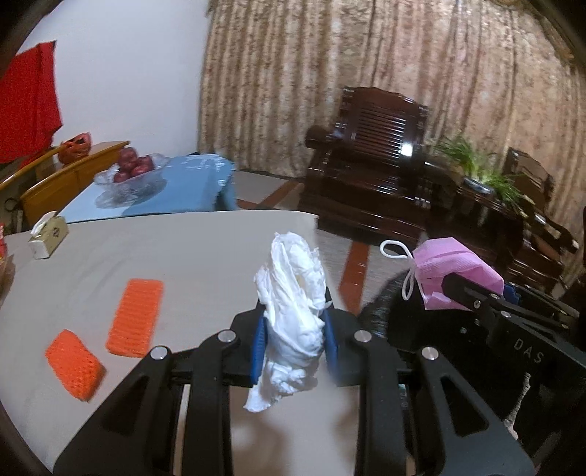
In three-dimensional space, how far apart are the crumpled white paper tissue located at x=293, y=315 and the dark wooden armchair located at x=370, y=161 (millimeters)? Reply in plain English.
Roughly 1758 millimetres in a straight line.

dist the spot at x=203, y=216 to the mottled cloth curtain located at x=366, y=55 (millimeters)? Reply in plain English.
About 1885 millimetres apart.

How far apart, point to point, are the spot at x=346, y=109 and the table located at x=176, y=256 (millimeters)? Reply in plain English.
About 1684 millimetres.

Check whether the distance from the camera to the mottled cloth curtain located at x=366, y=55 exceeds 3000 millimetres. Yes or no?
no

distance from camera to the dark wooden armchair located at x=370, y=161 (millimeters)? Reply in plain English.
About 1618 millimetres.

